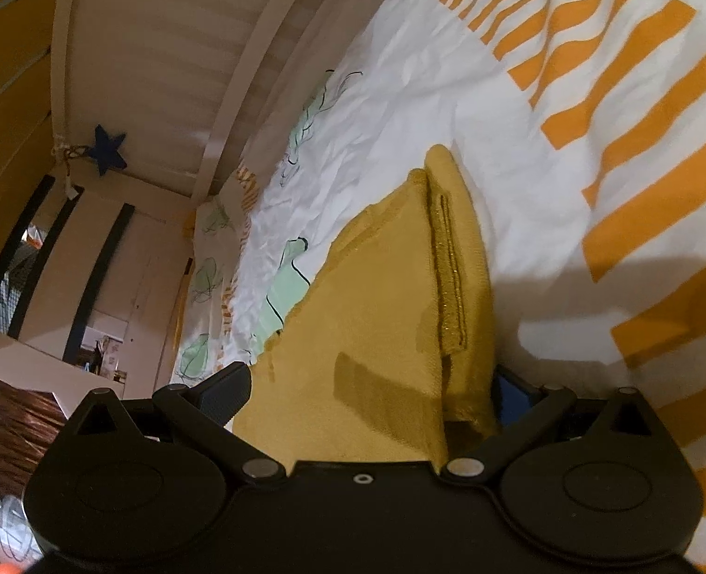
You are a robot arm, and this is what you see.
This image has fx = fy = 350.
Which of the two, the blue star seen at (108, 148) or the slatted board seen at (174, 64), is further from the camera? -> That's the blue star.
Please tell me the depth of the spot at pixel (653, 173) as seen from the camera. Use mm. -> About 67 millimeters from the camera.
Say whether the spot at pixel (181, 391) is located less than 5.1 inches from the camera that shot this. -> yes
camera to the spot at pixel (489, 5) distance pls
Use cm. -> Maybe 16.1 centimeters.
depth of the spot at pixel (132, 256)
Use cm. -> I'd say 114.7 centimeters.
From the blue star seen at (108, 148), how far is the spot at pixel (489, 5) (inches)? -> Around 57.0 inches.
